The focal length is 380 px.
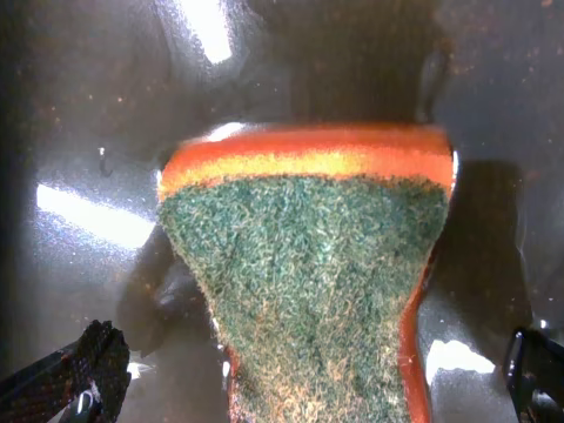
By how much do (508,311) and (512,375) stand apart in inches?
0.60

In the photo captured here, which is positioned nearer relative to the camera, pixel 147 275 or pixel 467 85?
pixel 467 85

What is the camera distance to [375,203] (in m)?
0.077

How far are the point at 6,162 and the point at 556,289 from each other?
139 millimetres

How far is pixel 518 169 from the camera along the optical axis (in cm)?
8.0

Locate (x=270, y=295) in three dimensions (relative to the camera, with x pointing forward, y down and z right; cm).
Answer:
(8.3, 1.8, -0.2)

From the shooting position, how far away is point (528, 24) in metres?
0.069

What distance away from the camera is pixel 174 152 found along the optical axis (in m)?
0.092

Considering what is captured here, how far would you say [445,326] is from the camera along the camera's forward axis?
0.098 metres

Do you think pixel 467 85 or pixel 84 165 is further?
pixel 84 165

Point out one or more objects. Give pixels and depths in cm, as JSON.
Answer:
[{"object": "sponge", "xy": [309, 270], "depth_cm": 8.0}]

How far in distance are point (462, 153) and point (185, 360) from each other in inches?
3.81

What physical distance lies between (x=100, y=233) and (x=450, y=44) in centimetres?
9.5

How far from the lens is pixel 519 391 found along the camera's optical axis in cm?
8.3

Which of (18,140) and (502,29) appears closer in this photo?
(502,29)

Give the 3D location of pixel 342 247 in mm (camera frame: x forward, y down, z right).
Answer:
(78, 7, 13)

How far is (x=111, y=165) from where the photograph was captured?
95mm

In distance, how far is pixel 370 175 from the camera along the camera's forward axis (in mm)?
75
